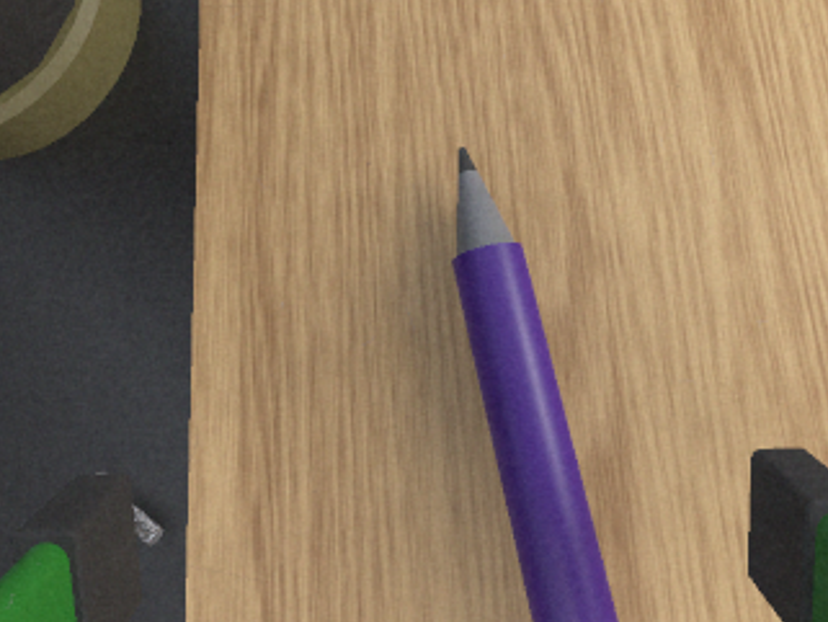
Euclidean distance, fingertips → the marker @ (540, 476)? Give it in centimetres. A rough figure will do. 4
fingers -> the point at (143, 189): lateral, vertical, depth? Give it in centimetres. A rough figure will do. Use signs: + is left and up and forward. [9, 5, 10]
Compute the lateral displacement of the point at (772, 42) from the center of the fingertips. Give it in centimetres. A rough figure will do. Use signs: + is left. -9
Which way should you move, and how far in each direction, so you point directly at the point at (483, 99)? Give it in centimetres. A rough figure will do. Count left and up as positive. [-1, 8]
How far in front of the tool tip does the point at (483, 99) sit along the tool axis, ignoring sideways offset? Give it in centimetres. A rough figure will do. 8
